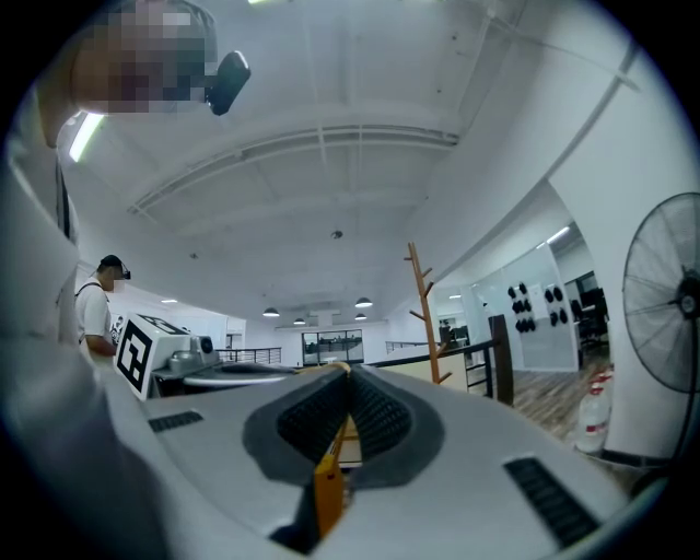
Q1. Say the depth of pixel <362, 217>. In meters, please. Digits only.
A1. 3.254

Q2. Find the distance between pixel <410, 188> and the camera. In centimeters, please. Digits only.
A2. 273.4

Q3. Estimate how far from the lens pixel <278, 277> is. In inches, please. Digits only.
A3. 192.2

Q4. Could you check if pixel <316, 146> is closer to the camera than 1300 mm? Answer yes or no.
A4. No

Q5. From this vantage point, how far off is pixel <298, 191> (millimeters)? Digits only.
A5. 2540

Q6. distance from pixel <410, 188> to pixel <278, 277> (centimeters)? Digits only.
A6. 431.1

